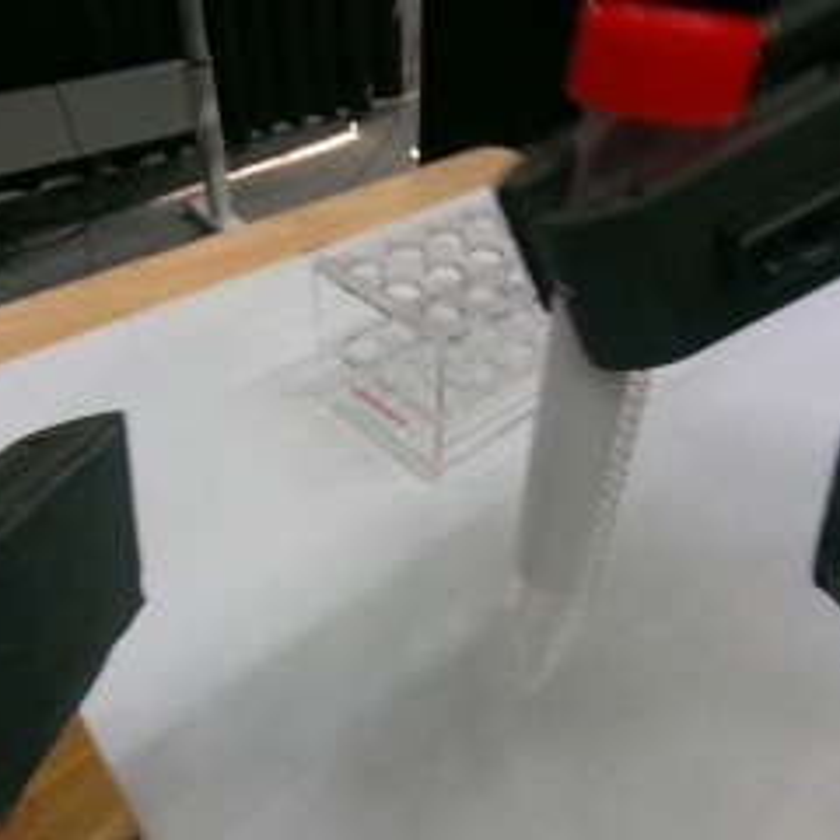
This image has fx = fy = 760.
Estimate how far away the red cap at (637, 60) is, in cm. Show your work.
Real size ≈ 2.1 cm
Opposite edges: (570, 51), (751, 75)
Size in pixels = √((751 − 570)² + (75 − 51)²) = 183 px
Depth = focal length × real size ÷ size in pixels = 760 × 2.1 ÷ 183 = 8.7 cm
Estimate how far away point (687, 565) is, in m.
0.289
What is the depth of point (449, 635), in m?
0.264
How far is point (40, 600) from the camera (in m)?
0.072
